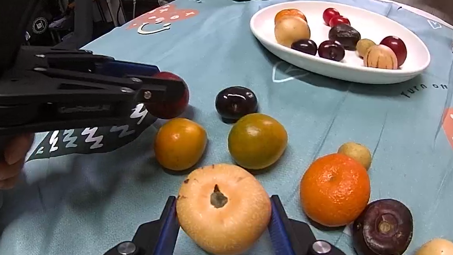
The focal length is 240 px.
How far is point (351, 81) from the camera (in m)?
0.226
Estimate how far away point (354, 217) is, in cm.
11.9
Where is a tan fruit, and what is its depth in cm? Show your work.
Pixel: (224, 208)
Opposite edges: (193, 241), (251, 175)
Apparent size = sqrt((251 - 193)^2 + (241 - 175)^2) = 88 px
Actual size: about 4.0 cm
Distance from the camera = focal length * actual size / apparent size = 240 * 4.0 / 88 = 10.9 cm
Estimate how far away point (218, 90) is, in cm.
24.1
